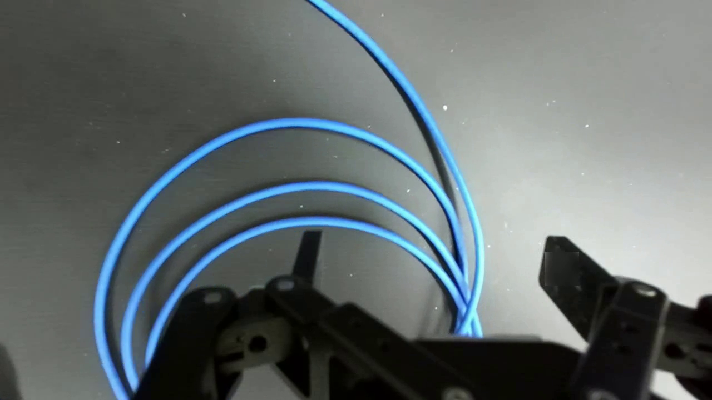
<question>Estimate how far from the lens the surface at [403, 148] is. Give it in cm. Leave out the unit.</question>
<answer>27.2</answer>
<question>Estimate the camera's range to the surface at [314, 53]. Give it in cm. Leave out the unit.</question>
<answer>25.9</answer>
<question>i need the depth for the surface at [642, 343]
Give it in cm. Leave out the unit.</question>
<answer>8.7</answer>
<question>Checking: how far is the surface at [375, 332] from my camera right now? Give it in cm. Leave out the unit.</question>
<answer>8.9</answer>
<question>Estimate the real-world distance between the surface at [174, 56] and the surface at [375, 332]. Give it in cm. Leave out the unit.</question>
<answer>23.4</answer>
